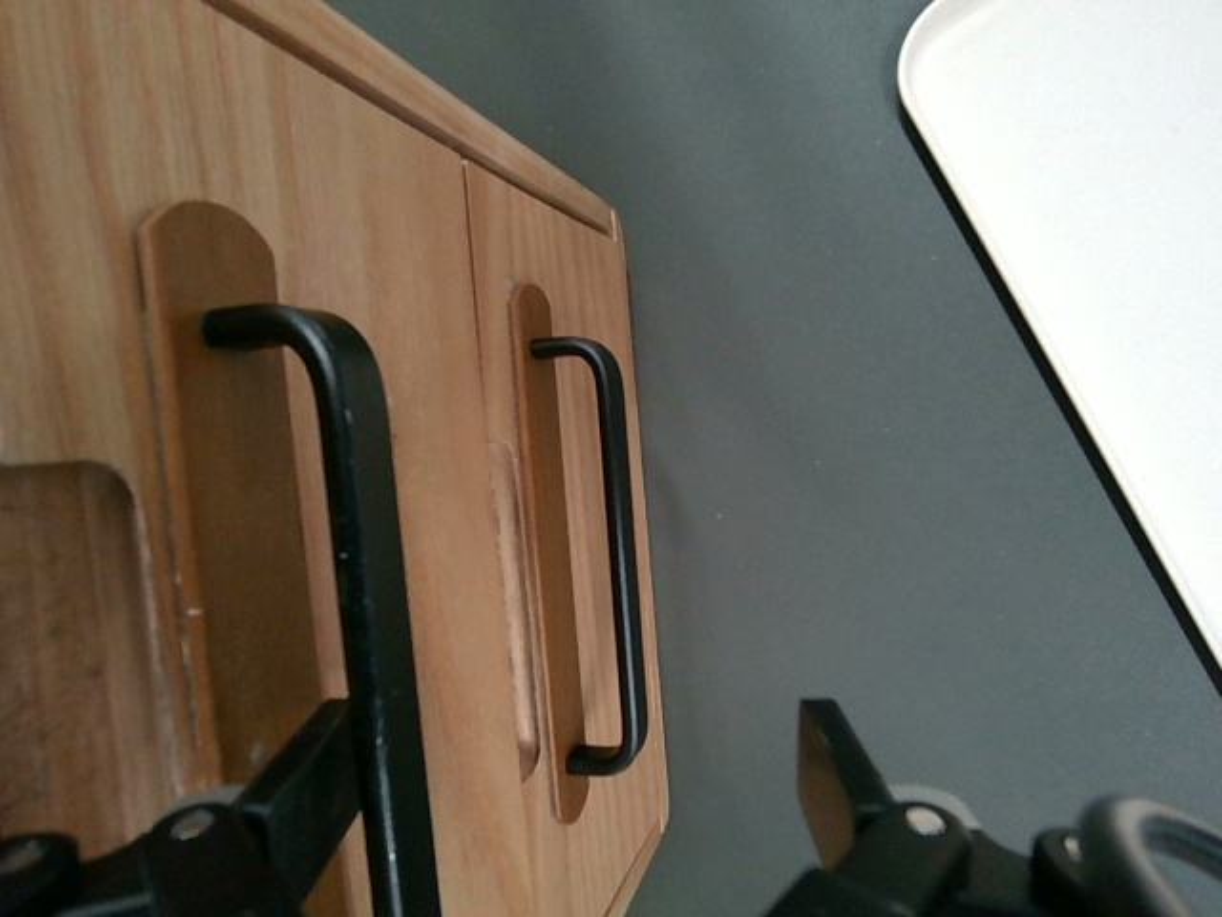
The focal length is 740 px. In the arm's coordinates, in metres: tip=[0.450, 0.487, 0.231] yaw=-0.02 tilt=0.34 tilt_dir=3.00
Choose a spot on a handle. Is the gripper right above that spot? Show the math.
Handle: pixel (587, 759)
Where the gripper would land: (760, 516)
Offset right in the picture ≈ -0.047 m
Offset up in the picture ≈ -0.076 m
Picture right, in the arm's axes = (cos(yaw), sin(yaw)) = (cos(-0.02), sin(-0.02)) = (1.000, -0.020)
Picture up, in the arm's axes = (-sin(yaw), cos(yaw)) = (0.020, 1.000)
Move = offset right * picture right + offset up * picture up = -0.047 * (1.000, -0.020) + (-0.076) * (0.020, 1.000) = (-0.049, -0.075) m
Target = tip + move = (0.450, 0.487) + (-0.049, -0.075) = (0.401, 0.412) m
Length of the move = sqrt((-0.049)^2 + (-0.075)^2) = 0.090 m
Lined up (within 0.02 m)? 0.090 >= 0.02, so no
